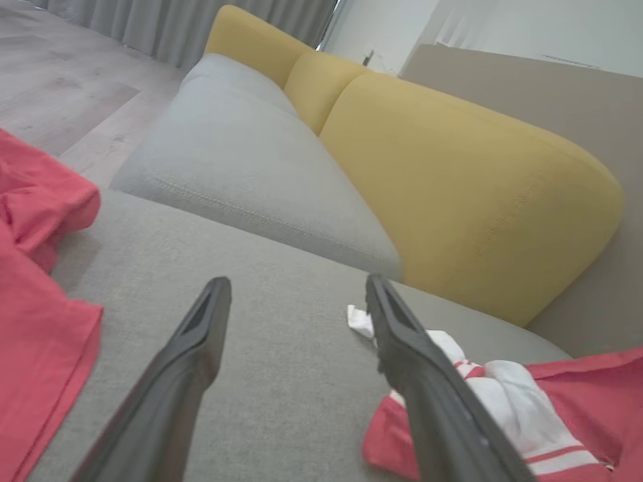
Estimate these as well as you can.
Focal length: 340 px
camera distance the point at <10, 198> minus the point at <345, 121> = -47 in
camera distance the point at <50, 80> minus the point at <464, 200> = 31 in
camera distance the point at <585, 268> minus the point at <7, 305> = 24 in
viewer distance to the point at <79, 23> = 110 in
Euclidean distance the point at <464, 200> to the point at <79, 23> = 143 in
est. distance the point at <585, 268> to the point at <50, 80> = 83 in
